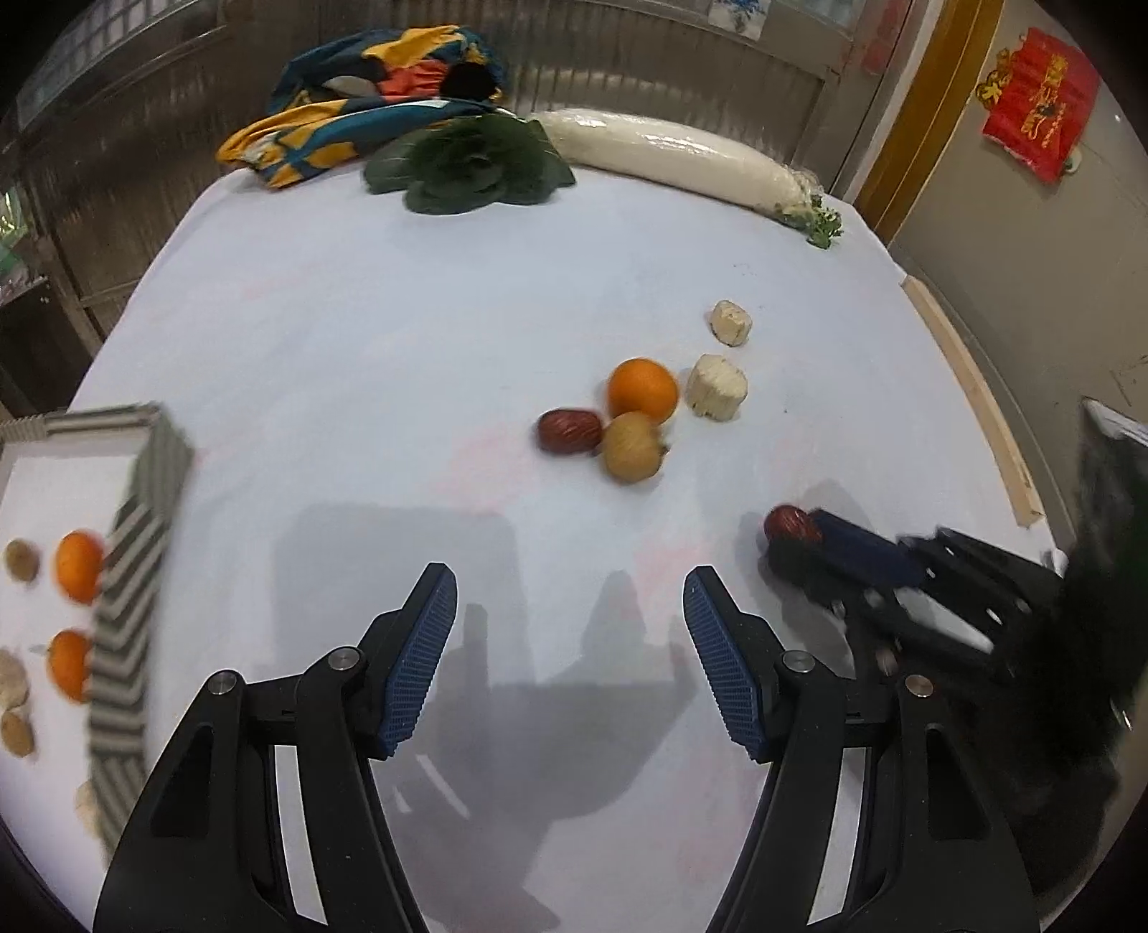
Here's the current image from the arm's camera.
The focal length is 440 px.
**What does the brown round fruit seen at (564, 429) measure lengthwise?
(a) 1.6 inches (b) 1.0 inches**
b

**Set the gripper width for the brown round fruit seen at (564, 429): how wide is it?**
0.7 inches

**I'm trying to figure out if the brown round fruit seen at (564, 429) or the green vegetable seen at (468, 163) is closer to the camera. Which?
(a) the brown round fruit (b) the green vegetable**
a

